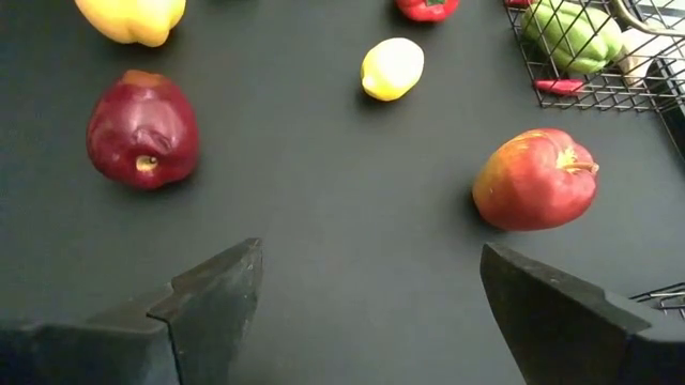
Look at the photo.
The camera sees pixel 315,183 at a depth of 294 mm.
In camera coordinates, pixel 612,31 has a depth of 350 mm.
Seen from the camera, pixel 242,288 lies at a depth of 89 mm.
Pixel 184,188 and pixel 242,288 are 211 mm apart.
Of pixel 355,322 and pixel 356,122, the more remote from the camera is pixel 356,122.
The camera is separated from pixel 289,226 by 277 mm.
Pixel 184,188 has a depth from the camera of 273 mm.
